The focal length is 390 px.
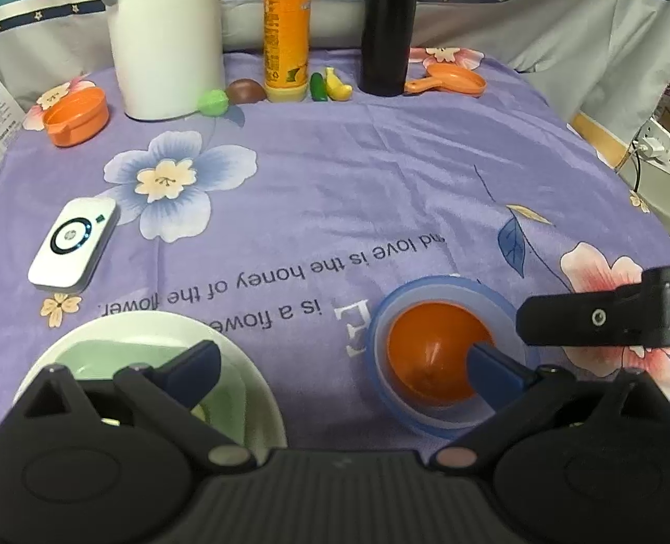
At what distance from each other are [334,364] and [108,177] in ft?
0.993

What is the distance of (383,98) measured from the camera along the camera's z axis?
46.5 centimetres

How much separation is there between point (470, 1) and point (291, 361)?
0.536 m

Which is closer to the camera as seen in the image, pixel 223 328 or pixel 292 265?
pixel 223 328

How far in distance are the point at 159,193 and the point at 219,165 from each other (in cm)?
6.7

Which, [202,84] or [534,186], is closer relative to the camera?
[534,186]

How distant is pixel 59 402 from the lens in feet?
0.249

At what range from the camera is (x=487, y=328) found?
0.220 m

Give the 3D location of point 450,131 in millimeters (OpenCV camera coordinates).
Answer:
(137, -166, 424)

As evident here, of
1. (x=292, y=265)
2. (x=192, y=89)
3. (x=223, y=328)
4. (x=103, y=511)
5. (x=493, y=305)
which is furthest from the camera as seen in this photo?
(x=192, y=89)

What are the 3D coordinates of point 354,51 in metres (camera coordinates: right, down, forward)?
(0.029, -0.345, 0.535)

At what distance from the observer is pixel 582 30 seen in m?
0.489

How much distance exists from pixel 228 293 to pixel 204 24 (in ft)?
1.061

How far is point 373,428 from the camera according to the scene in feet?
0.715

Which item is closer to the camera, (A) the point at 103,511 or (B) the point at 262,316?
(A) the point at 103,511

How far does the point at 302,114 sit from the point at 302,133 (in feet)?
0.132

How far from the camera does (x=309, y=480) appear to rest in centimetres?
5.6

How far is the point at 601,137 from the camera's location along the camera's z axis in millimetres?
527

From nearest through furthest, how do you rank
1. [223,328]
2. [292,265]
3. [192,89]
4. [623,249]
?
[223,328] → [292,265] → [623,249] → [192,89]

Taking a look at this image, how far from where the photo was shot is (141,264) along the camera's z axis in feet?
0.926

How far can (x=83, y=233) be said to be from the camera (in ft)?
0.905

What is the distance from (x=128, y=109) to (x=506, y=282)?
0.472 metres

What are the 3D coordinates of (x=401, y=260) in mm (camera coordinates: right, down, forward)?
(52, -9, 299)
